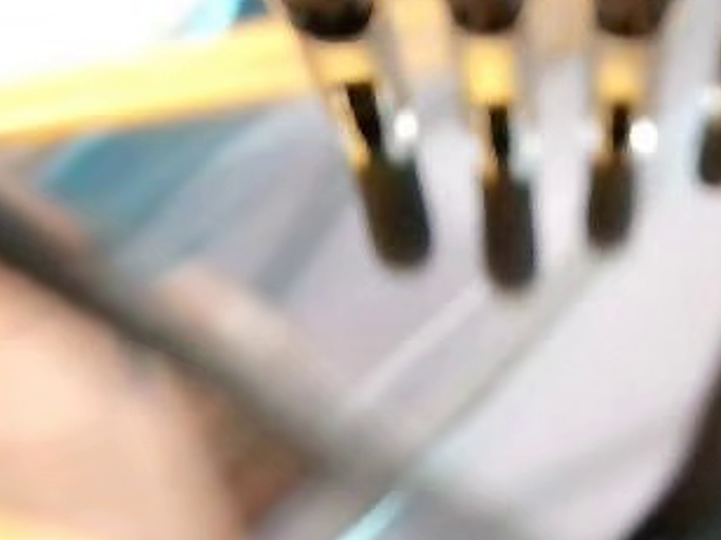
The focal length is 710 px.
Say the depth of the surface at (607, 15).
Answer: roughly 4.1 inches
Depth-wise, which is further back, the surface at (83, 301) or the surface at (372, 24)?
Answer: the surface at (83, 301)
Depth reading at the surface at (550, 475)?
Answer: roughly 29.2 inches
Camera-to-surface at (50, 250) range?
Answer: roughly 8.0 inches
